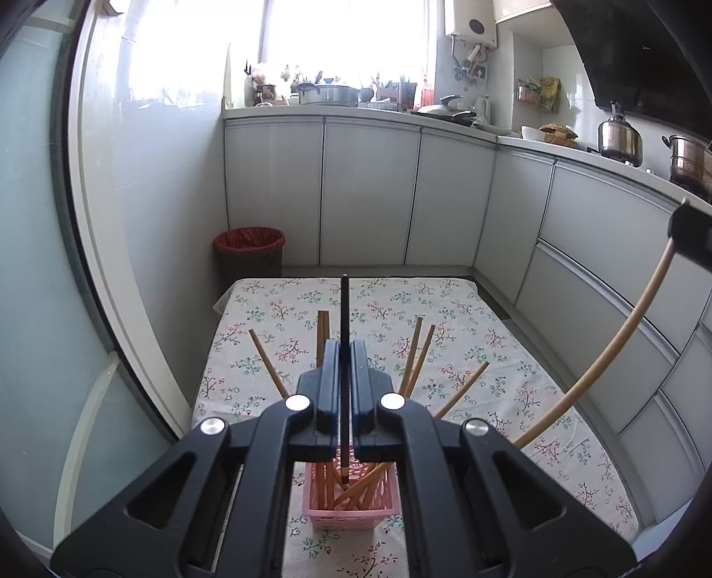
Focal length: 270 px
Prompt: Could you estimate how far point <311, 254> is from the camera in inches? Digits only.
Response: 46.7

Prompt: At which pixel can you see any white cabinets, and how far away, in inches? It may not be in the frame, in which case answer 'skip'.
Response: <370, 191>, 42.7 inches

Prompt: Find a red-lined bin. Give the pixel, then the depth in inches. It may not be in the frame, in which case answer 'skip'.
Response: <249, 251>, 33.0 inches

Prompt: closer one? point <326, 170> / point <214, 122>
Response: point <214, 122>

